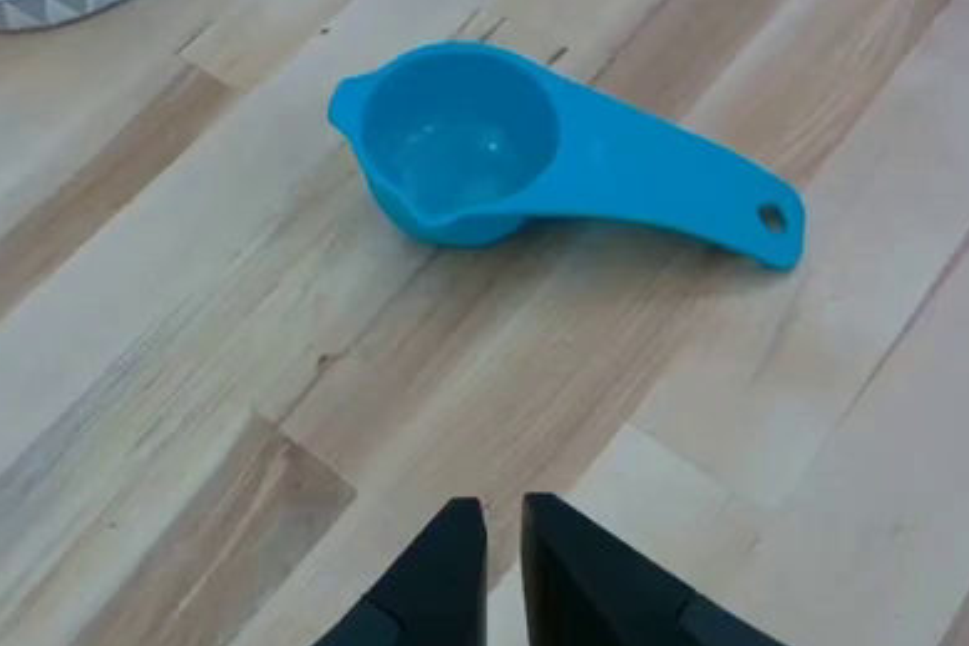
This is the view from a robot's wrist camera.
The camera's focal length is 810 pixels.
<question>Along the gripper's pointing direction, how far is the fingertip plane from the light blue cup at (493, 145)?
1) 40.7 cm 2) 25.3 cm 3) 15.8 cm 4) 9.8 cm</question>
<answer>3</answer>
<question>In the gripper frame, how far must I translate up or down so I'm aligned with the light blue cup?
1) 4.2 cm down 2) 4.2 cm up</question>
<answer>2</answer>
